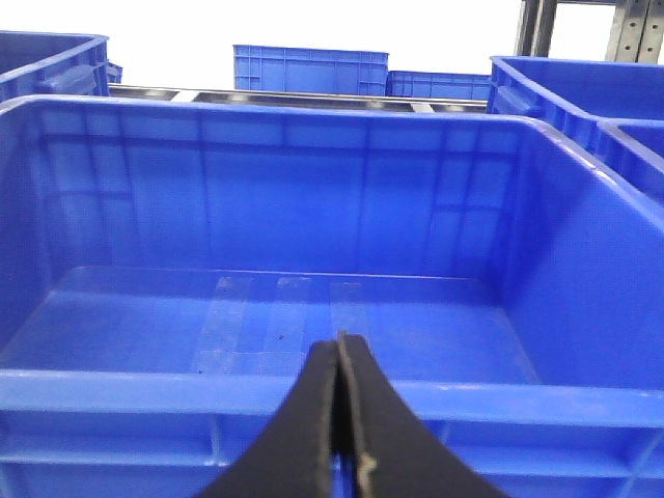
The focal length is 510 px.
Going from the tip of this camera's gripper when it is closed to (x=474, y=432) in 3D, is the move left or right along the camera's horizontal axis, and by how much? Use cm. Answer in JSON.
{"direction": "right", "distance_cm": 4.2}

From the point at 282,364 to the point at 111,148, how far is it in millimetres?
223

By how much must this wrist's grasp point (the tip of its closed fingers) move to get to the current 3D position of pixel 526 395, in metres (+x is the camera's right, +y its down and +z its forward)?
(0.056, 0.015, 0.034)

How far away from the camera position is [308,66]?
3.673 feet

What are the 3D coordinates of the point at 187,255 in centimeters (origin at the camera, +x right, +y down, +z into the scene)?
(-13.5, 1.6, 46.2)

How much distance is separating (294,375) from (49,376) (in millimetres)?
221

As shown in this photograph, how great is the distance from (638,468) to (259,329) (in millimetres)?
285

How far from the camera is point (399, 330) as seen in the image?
1.336 feet

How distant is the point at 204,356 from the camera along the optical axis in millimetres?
368

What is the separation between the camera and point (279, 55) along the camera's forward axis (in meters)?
1.11

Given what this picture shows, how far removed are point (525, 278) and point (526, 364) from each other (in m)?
0.07

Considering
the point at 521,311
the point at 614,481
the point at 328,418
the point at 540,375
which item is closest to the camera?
the point at 328,418

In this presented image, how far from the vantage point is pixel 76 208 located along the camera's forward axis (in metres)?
0.44

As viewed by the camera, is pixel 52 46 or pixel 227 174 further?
pixel 52 46

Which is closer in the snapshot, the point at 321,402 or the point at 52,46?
the point at 321,402

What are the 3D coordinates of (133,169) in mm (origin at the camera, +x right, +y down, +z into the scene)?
(-168, -57, 422)

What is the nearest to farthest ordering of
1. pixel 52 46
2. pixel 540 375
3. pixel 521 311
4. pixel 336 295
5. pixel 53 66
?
pixel 540 375 < pixel 521 311 < pixel 336 295 < pixel 53 66 < pixel 52 46

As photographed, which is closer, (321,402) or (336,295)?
(321,402)

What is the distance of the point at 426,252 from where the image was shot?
46.0 cm

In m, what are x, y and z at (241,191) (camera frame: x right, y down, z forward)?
(-0.080, -0.040, 0.431)

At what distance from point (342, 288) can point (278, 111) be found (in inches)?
6.43

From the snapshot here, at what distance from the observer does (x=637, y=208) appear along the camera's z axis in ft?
0.90

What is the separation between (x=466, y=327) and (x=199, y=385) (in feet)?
1.00

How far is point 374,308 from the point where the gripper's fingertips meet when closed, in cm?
31.7

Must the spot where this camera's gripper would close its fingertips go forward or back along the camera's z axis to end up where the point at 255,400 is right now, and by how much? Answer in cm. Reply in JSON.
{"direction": "forward", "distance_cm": 2.9}

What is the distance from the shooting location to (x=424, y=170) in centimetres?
42.2

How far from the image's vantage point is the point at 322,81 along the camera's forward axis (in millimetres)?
1129
